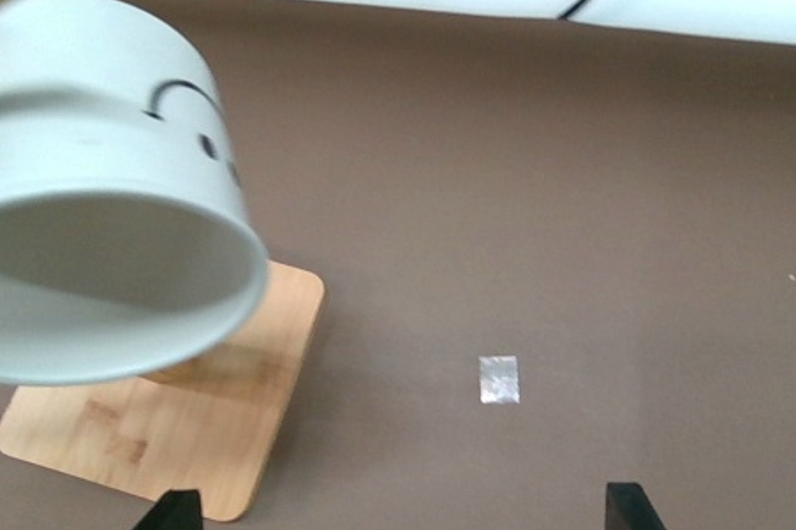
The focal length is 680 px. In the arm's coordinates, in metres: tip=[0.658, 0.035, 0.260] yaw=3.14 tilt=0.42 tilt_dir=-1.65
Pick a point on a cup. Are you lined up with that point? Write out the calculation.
Cup: at (87, 252)
Spot straight below the gripper: (424, 486)
Gap right in the image ≈ -0.107 m
Gap up in the image ≈ 0.077 m
Image right, in the arm's axes = (cos(yaw), sin(yaw)) = (cos(3.14), sin(3.14)) = (-1.000, 0.002)
Image up, in the arm's axes = (-sin(yaw), cos(yaw)) = (-0.002, -1.000)
Move = gap right × image right + gap up × image up = -0.107 × (-1.000, 0.002) + 0.077 × (-0.002, -1.000) = (0.107, -0.077) m
Goal = tip + move = (0.658, 0.035) + (0.107, -0.077) = (0.765, -0.042) m
Length of the move = √(0.107² + (-0.077)²) = 0.132 m
Lined up (within 0.02 m)? 0.132 ≥ 0.02, so no
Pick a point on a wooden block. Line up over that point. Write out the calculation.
Wooden block: at (192, 425)
Spot straight below the gripper: (424, 486)
Gap right in the image ≈ -0.140 m
Gap up in the image ≈ 0.037 m
Image right, in the arm's axes = (cos(yaw), sin(yaw)) = (cos(3.14), sin(3.14)) = (-1.000, 0.002)
Image up, in the arm's axes = (-sin(yaw), cos(yaw)) = (-0.002, -1.000)
Move = gap right × image right + gap up × image up = -0.140 × (-1.000, 0.002) + 0.037 × (-0.002, -1.000) = (0.140, -0.037) m
Goal = tip + move = (0.658, 0.035) + (0.140, -0.037) = (0.798, -0.002) m
Length of the move = √(0.140² + (-0.037)²) = 0.145 m
Already lined up (within 0.02 m)? 0.145 ≥ 0.02, so no
